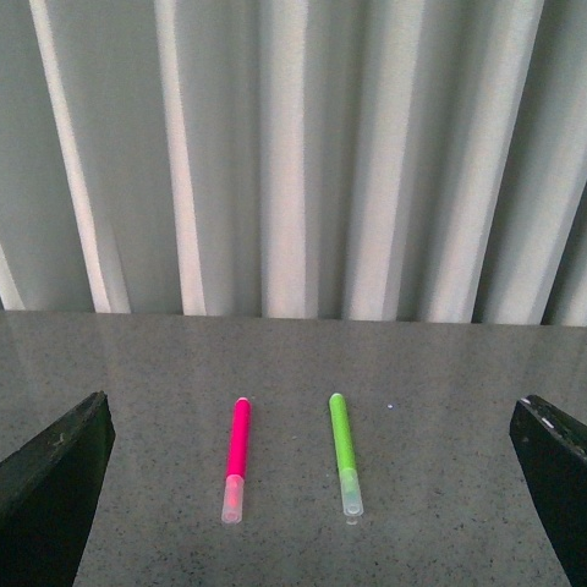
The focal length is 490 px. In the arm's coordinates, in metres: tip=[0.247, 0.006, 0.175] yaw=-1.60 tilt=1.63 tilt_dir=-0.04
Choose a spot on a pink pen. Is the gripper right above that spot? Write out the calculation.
Pink pen: at (236, 460)
Where the gripper would land: below the picture
Error right in the picture ≈ -0.039 m
Error up in the picture ≈ 0.235 m
Picture right, in the arm's axes = (cos(yaw), sin(yaw)) = (cos(-1.60), sin(-1.60)) = (-0.029, -1.000)
Picture up, in the arm's axes = (-sin(yaw), cos(yaw)) = (1.000, -0.029)
Move = error right × picture right + error up × picture up = -0.039 × (-0.029, -1.000) + 0.235 × (1.000, -0.029) = (0.236, 0.032) m
New position = tip + move = (0.247, 0.006) + (0.236, 0.032) = (0.483, 0.038) m
Length of the move = √(0.236² + 0.032²) = 0.238 m
Lined up (within 0.02 m)? 0.238 ≥ 0.02, so no
